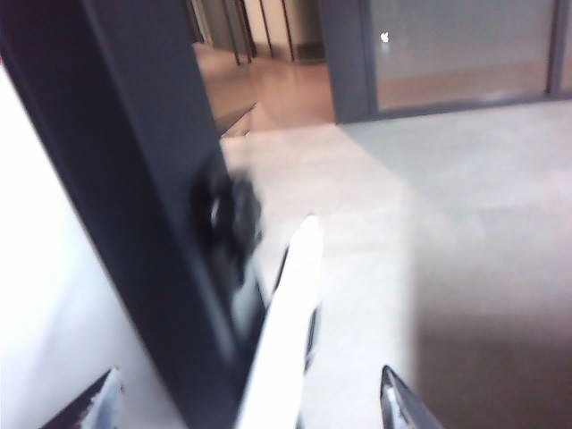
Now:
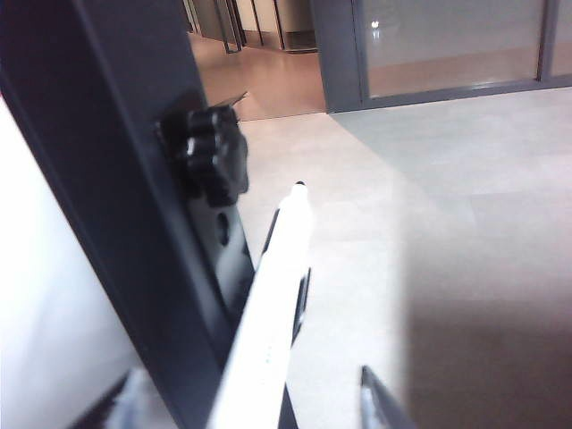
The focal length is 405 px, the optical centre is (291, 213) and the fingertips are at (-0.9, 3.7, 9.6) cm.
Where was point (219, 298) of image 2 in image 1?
[234, 336]
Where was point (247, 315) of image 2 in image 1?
[260, 353]
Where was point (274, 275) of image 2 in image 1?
[287, 311]
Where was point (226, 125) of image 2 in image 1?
[244, 193]
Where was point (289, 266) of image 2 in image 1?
[300, 300]
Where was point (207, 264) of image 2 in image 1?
[225, 306]
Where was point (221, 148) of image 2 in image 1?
[239, 215]
